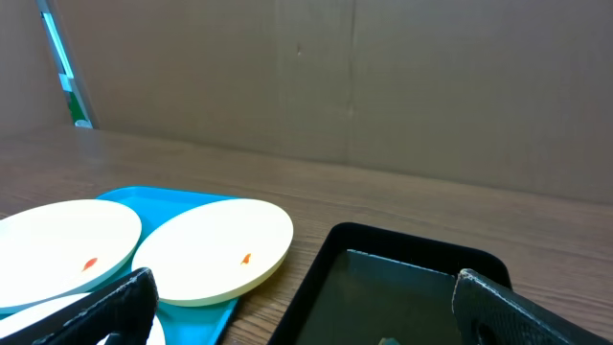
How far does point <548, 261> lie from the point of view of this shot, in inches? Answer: That's 15.0 in.
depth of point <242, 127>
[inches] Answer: Its depth is about 28.0 in.
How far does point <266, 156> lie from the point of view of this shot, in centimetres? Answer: Roughly 70.2 cm.
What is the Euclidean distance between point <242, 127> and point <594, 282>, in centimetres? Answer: Approximately 63.2 cm.
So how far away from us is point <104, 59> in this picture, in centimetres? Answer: Estimated at 79.3 cm.
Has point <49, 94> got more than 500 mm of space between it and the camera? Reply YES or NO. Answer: YES
